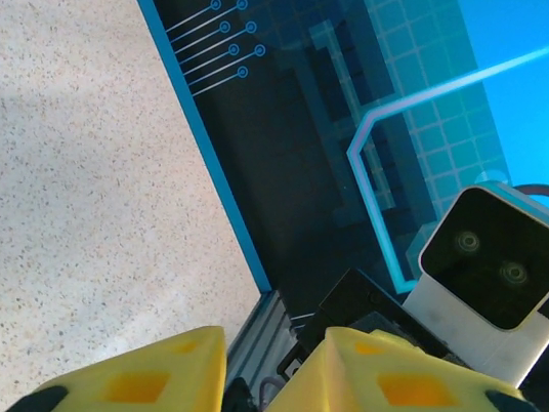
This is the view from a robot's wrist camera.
Of the surface at (463,208) and the surface at (48,97), the one farther from the camera is the surface at (48,97).
Of the surface at (3,157) and the surface at (134,356), the one farther from the camera is the surface at (3,157).
Of the surface at (87,107) and the surface at (516,181), the one farther from the camera is the surface at (516,181).
Judging by eye, the surface at (222,67) is 0.637 m from the camera.
Taking depth into account, the surface at (87,107) and the surface at (463,208) are 0.394 m apart.
